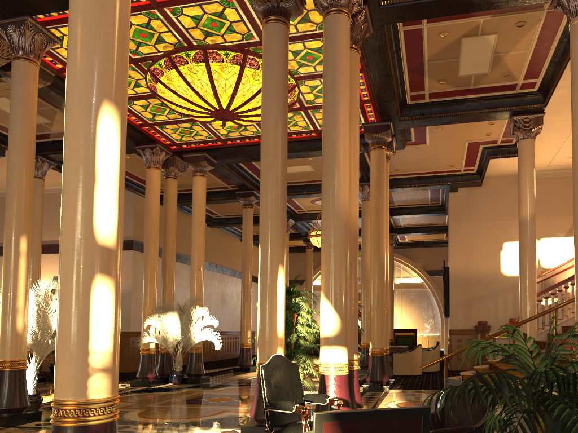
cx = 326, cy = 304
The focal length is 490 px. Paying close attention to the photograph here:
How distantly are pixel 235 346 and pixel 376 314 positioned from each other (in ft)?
49.0

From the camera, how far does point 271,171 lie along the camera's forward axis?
6.27 meters

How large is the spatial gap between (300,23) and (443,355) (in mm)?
18616

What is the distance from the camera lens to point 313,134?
12163mm

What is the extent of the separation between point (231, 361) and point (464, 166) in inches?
502

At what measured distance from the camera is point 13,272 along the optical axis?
7.07 m

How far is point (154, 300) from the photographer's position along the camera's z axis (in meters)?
12.0

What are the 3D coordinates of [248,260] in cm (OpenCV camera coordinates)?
(-259, -140, 1596)

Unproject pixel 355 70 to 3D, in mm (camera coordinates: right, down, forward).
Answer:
(358, -3355, 7038)

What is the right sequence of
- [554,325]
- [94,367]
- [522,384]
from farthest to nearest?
1. [554,325]
2. [94,367]
3. [522,384]

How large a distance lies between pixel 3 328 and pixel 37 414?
1.34 m

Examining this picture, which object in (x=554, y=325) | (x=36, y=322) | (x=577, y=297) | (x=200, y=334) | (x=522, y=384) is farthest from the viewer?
(x=200, y=334)

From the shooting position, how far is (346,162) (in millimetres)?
6162

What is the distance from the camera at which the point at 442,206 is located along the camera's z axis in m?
19.1

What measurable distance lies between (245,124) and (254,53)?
86.6 inches

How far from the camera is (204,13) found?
7.51m

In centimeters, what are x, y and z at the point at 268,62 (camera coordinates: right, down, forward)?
(-81, -314, 636)

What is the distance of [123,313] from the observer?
1608 centimetres

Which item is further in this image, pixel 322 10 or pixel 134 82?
pixel 134 82

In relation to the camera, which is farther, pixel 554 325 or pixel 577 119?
pixel 554 325

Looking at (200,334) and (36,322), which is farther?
(200,334)

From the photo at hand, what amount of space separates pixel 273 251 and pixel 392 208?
46.0 ft

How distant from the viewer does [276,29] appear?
638 centimetres
